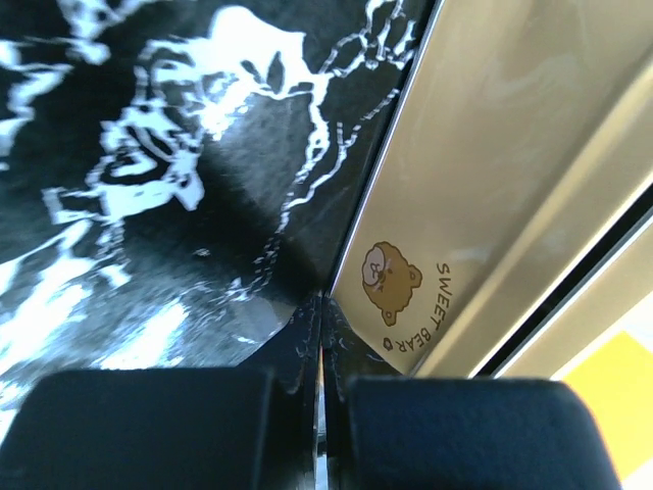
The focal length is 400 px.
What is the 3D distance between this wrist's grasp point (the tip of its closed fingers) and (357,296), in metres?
0.020

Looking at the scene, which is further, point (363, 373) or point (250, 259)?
point (250, 259)

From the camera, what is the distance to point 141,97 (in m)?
0.067

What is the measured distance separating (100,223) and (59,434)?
5.8 cm

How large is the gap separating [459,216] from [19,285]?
96 millimetres

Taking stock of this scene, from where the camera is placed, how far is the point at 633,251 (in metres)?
0.075

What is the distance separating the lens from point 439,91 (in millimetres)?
92

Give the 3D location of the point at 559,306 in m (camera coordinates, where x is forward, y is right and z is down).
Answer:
(0.086, 0.050, 0.013)

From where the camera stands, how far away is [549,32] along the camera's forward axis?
73 millimetres

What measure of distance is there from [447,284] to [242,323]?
0.069 m

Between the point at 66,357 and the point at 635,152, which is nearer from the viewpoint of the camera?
the point at 635,152

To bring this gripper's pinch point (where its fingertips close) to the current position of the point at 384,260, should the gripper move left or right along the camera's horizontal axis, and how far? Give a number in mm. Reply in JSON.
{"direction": "right", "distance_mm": 19}

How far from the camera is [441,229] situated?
10.1cm

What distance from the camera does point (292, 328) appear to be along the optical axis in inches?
4.17

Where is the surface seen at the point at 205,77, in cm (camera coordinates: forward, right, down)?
(7.1, -2.2, -3.1)

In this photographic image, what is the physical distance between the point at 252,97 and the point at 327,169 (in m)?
0.033

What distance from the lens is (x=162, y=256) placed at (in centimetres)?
9.4

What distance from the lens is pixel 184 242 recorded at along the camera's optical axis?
9.5 cm

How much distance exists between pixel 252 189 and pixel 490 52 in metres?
0.060

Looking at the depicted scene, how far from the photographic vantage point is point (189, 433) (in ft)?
0.111

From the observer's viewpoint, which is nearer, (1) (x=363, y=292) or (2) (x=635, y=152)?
(2) (x=635, y=152)

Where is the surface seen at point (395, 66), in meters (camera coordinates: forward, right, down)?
(0.096, 0.016, -0.044)

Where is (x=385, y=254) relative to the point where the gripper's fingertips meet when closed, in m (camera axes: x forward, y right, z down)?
(-0.031, 0.019, -0.018)

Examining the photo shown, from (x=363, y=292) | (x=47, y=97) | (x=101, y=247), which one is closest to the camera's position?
(x=47, y=97)

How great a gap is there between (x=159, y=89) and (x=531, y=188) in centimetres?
7.5

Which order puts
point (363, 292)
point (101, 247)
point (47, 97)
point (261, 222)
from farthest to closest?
point (363, 292) → point (261, 222) → point (101, 247) → point (47, 97)
